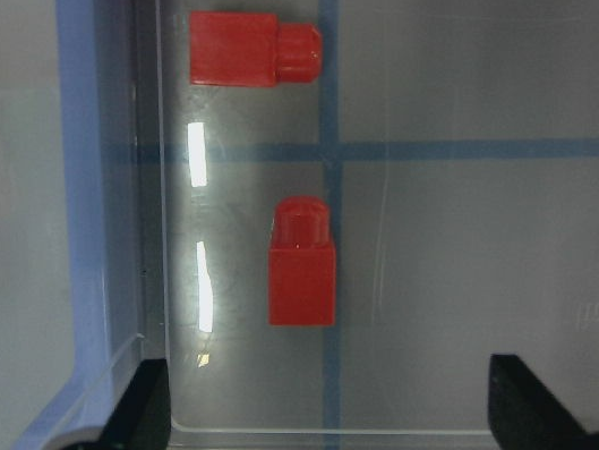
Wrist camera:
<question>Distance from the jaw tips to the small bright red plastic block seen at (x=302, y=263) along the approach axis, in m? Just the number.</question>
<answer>0.083</answer>
